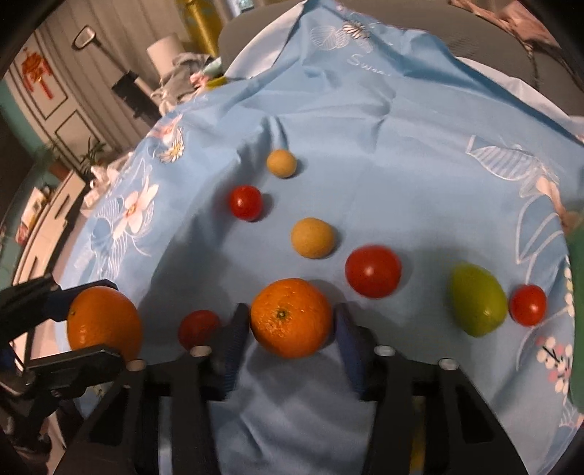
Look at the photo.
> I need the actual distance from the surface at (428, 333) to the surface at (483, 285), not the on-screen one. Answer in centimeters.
4.2 centimeters
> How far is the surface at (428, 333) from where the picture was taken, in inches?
4.2 inches
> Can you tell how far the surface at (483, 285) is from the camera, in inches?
3.3 inches
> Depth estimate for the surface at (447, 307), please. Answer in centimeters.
11.0 centimeters
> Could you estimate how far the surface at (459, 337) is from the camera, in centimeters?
9.8 centimeters
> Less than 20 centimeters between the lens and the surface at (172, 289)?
Yes
